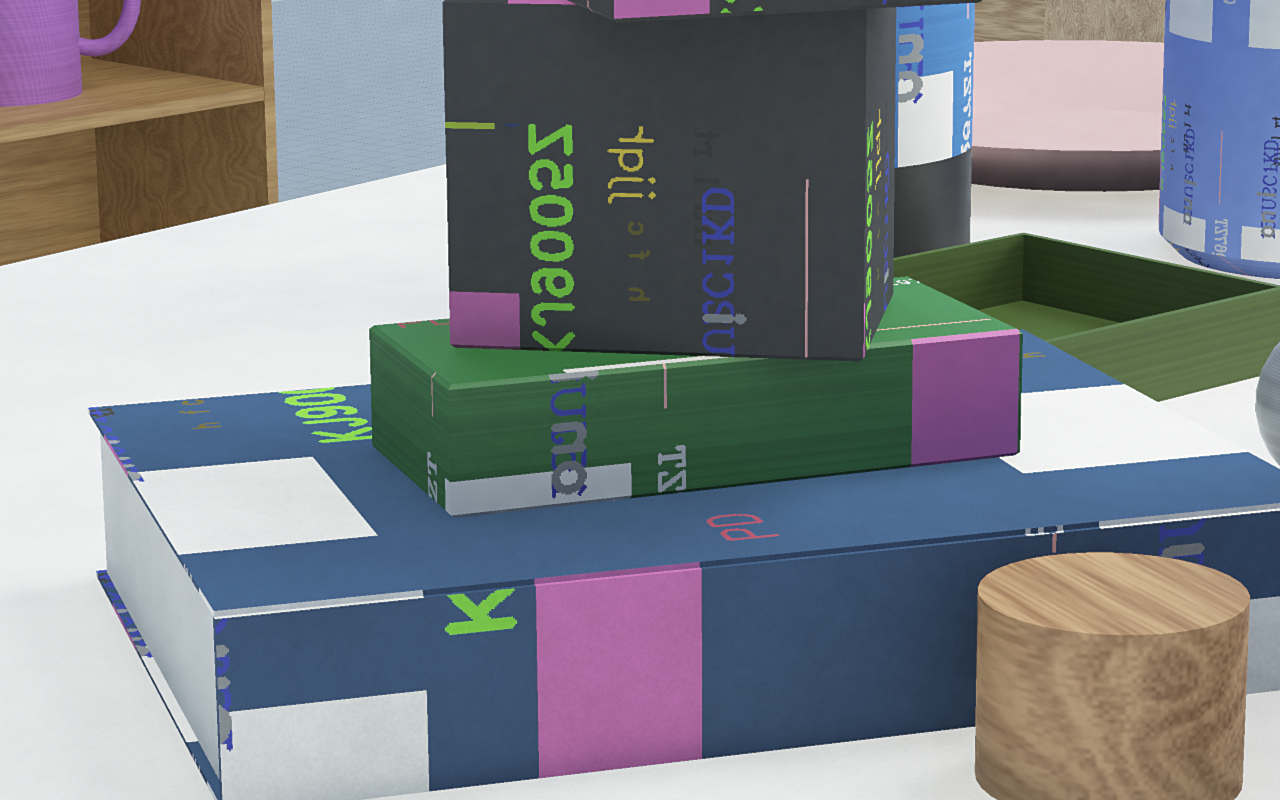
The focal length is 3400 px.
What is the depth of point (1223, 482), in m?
0.615
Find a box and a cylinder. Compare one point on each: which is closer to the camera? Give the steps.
Box: pixel (689, 411), depth ≈ 60.7 cm
Cylinder: pixel (1110, 679), depth ≈ 54.2 cm
Comparison: 54.2 < 60.7
Closer to the camera: cylinder
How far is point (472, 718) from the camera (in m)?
0.564
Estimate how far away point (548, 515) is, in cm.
59.8
